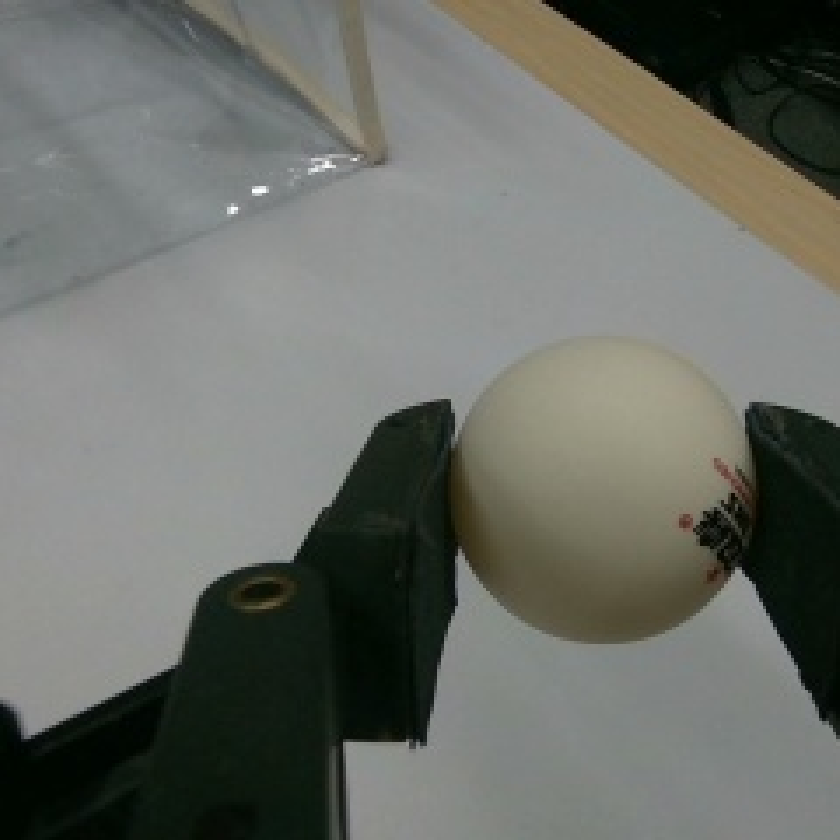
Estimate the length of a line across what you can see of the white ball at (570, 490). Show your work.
Physical span ~ 3.5 cm
Endpoints: (453, 490), (757, 490)
Span in pixels = 757 - 453 = 304 px
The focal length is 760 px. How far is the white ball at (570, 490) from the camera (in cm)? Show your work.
Distance = focal length * physical span / span in pixels = 760 * 3.5 / 304 = 8.8 cm
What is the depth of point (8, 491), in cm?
24.8
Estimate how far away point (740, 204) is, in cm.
42.4
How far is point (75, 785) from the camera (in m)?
0.062
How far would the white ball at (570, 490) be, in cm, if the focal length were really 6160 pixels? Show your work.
Distance = focal length * physical span / span in pixels = 6160 * 3.5 / 304 = 70.9 cm
